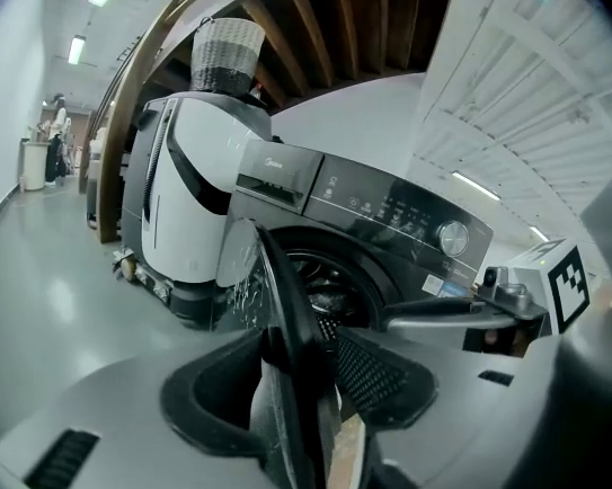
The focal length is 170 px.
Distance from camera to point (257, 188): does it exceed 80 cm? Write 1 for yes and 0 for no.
0
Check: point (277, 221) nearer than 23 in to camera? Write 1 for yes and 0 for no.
1
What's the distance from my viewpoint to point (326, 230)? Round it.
I'd say 33 cm.
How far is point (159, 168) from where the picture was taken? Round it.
Close to 53 cm.
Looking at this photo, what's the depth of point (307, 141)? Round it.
Roughly 164 cm.
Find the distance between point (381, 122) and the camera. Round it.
The depth is 144 cm.
